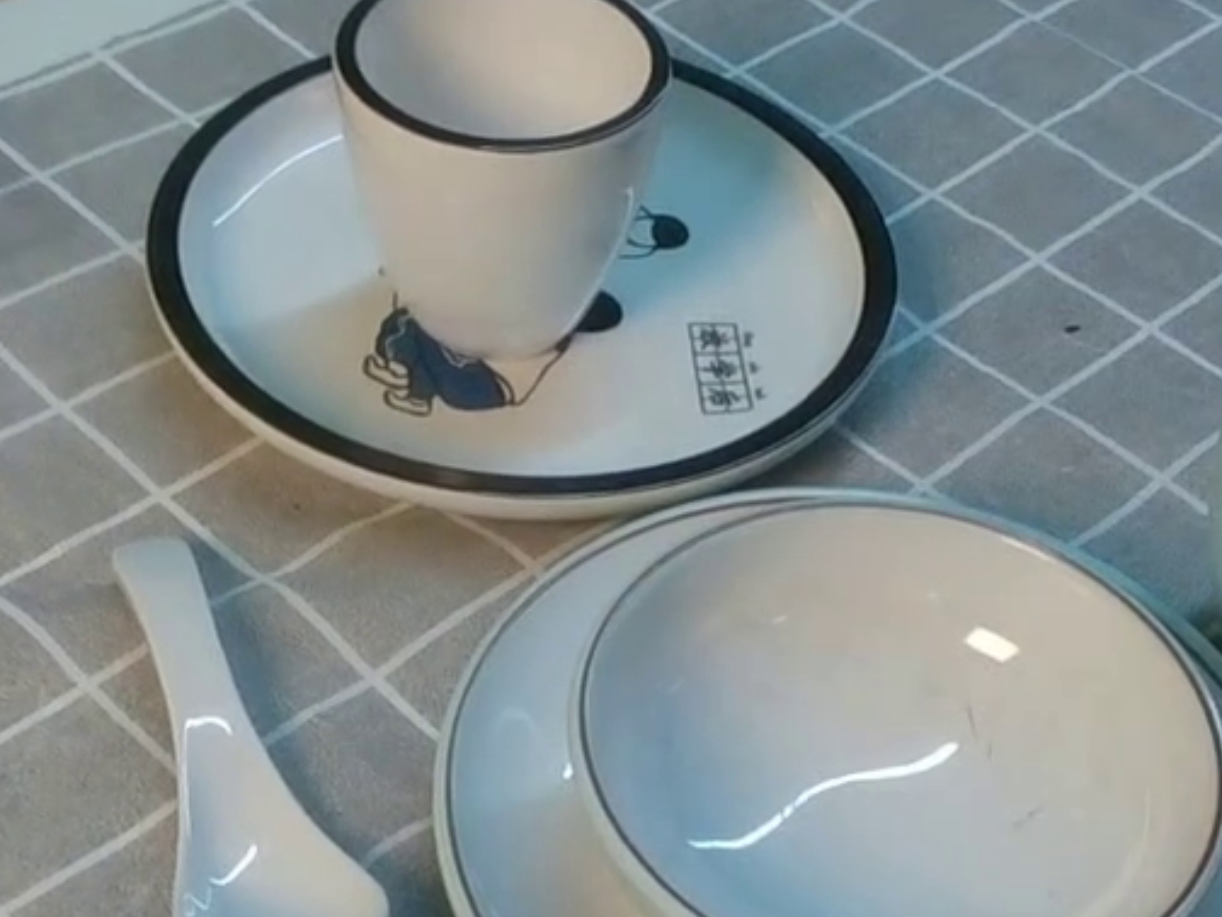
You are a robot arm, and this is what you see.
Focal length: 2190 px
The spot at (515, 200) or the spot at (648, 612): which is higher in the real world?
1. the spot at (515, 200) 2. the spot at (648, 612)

1. the spot at (515, 200)

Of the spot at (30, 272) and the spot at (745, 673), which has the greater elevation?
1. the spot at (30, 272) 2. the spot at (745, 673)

2. the spot at (745, 673)

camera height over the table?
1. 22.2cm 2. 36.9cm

2. 36.9cm

